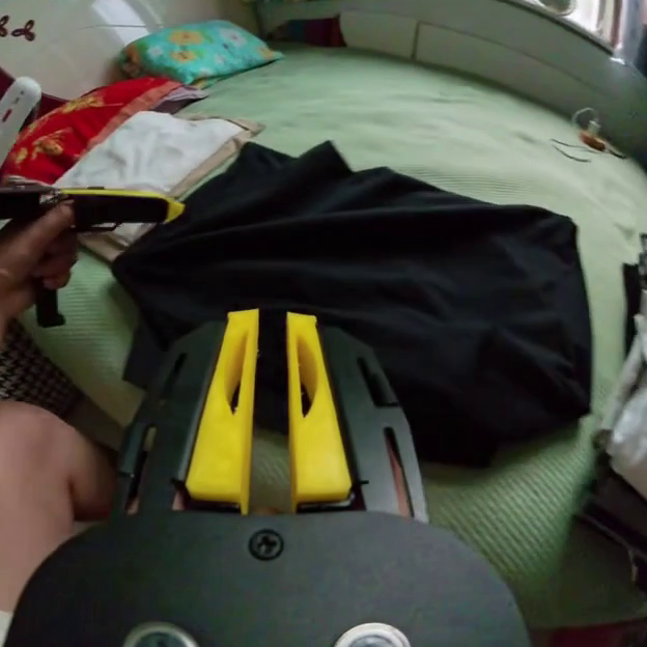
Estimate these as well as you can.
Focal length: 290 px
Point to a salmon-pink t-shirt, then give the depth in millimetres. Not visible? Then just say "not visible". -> not visible
